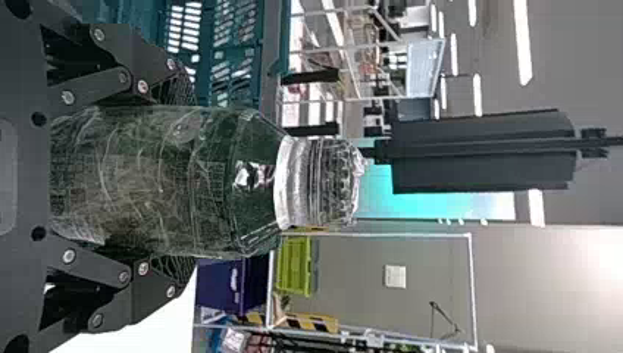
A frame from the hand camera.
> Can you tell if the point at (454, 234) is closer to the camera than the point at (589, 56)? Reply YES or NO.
YES
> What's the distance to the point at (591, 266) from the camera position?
1.71 m
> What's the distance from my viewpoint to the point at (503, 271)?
1.82 m
